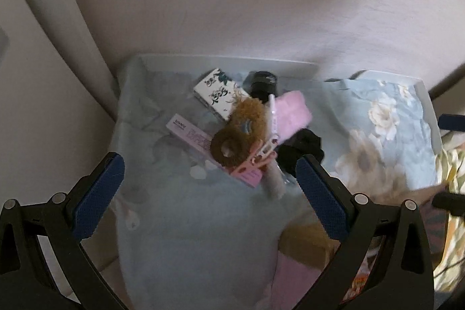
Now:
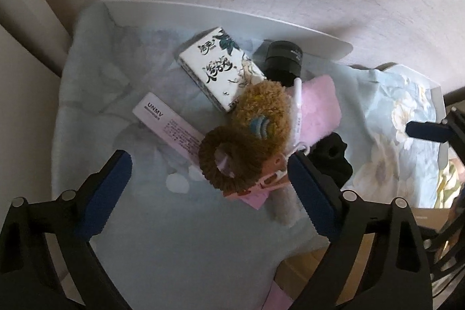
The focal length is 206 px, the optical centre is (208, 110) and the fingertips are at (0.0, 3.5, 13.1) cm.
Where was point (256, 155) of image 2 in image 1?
[246, 143]
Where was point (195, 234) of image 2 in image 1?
[212, 209]
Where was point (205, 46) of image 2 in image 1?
[209, 81]
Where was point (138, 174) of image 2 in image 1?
[170, 168]
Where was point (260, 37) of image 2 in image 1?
[247, 70]
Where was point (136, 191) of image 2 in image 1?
[169, 180]
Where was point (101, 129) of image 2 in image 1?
[144, 139]
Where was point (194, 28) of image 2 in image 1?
[200, 70]
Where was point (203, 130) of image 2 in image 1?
[211, 134]
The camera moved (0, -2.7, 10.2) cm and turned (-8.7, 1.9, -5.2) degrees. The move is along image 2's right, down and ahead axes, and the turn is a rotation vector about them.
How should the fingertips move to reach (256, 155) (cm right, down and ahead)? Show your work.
Match in image 1: (246, 143)
Lens distortion: small
Corrected for the turn = (246, 143) rotated by (8.7, -1.9, 5.2) degrees = (237, 114)
Disparity in y = 114 − 155 = -41 px
Pixels from centre = 114 − 110 = 4 px
Depth = (focal length × move down − pixels from centre × move ahead) / disparity = (206 × (-2.7) − 4 × 10.2) / (-41) = (-556.2 − 40.8) / (-41) = -597 / (-41) = 14.6 cm
Right of the camera = (x − centre x) × depth / focal length = (256 − 208) × 14.6 / 206 = 3.4 cm
Down from the camera = (y − centre y) × depth / focal length = (155 − 110) × 14.6 / 206 = 3.2 cm
Offset = (right, down, depth) − fingertips = (3.4, 3.2, 14.6) − (0.0, 3.5, 13.1) = (3.4, -0.3, 1.5) cm
Between the fingers? maybe
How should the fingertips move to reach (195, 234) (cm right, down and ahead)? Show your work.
Match in image 1: (212, 209)
Lens distortion: too large to triangulate
Depth by eye ≈ 17.1 cm
Right of the camera ≈ -1.3 cm
Down from the camera ≈ 11.9 cm
Offset = (right, down, depth) − fingertips = (-1.3, 11.9, 17.1) − (0.0, 3.5, 13.1) = (-1.3, 8.4, 4.0) cm
Between the fingers? no
